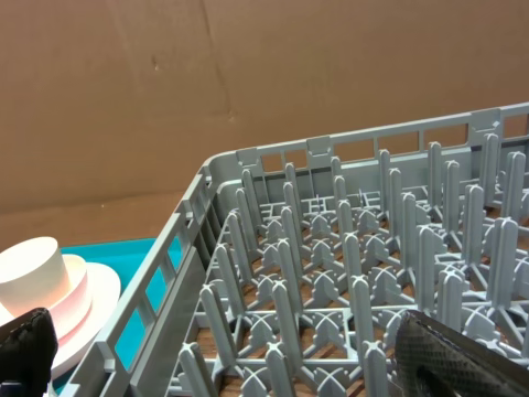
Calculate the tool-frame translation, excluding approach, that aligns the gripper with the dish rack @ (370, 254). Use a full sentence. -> The sideways and vertical offset from the gripper's axis to the dish rack @ (370, 254) is 148mm right and 133mm down.
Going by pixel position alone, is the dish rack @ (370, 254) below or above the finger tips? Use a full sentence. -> In the 2D image, the dish rack @ (370, 254) is above the finger tips.
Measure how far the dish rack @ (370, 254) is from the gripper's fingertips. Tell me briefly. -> Straight-line range from the fingertips to the dish rack @ (370, 254): 309mm.
